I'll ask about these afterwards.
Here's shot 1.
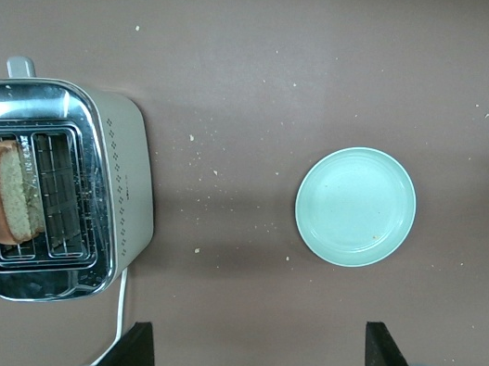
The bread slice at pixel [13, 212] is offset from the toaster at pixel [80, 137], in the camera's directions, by 5.3 cm to the left, 8.0 cm down and 2.6 cm back.
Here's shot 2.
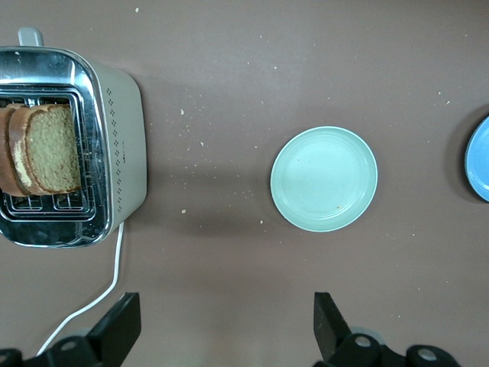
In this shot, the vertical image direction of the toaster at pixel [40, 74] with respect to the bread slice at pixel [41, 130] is up.
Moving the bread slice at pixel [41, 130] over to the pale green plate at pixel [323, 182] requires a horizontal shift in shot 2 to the right.
